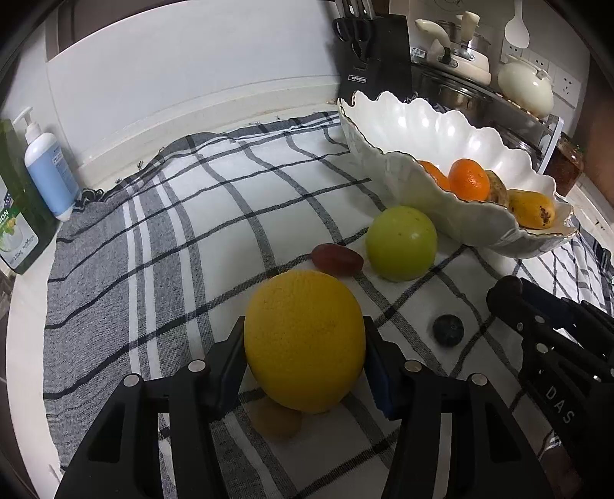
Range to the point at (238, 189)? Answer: Around 21.5 cm.
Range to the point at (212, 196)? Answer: Around 20.9 cm.
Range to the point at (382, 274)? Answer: Around 14.5 cm.
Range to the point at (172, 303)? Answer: Around 14.0 cm.
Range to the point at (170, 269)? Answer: Around 15.7 cm.
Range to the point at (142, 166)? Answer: Around 26.8 cm.
